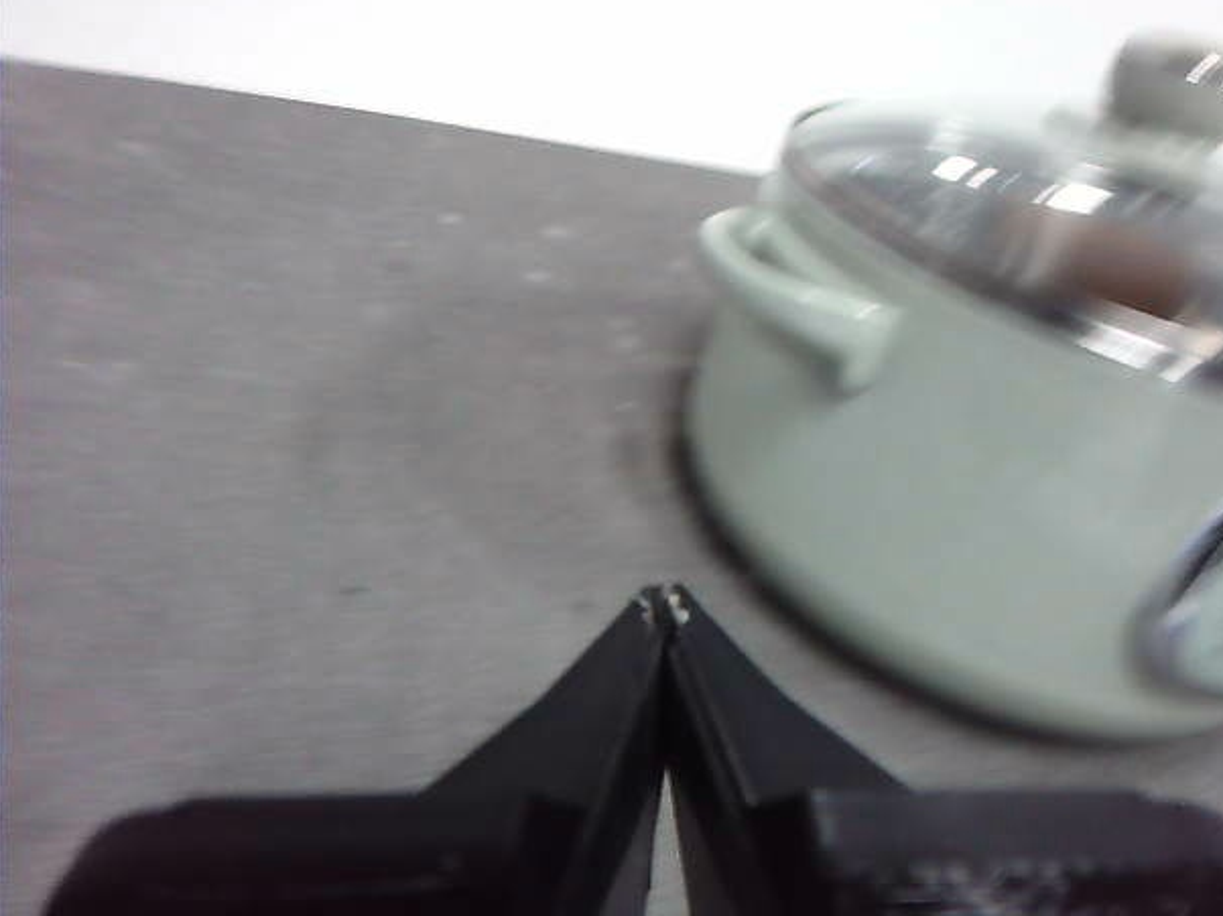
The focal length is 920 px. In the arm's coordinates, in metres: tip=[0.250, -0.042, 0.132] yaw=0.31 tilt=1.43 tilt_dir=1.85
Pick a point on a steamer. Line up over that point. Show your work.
Steamer: pixel (951, 531)
Where the gripper would land: below the picture
Gap right in the picture ≈ 0.095 m
Gap up in the picture ≈ 0.111 m
Picture right, in the arm's axes = (cos(yaw), sin(yaw)) = (cos(0.31), sin(0.31)) = (0.952, 0.305)
Picture up, in the arm's axes = (-sin(yaw), cos(yaw)) = (-0.305, 0.952)
Move = gap right × picture right + gap up × picture up = 0.095 × (0.952, 0.305) + 0.111 × (-0.305, 0.952) = (0.057, 0.135) m
Target = tip + move = (0.250, -0.042) + (0.057, 0.135) = (0.307, 0.093) m
Length of the move = √(0.057² + 0.135²) = 0.147 m
Lined up to begin with (within 0.02 m)? 0.147 ≥ 0.02, so no
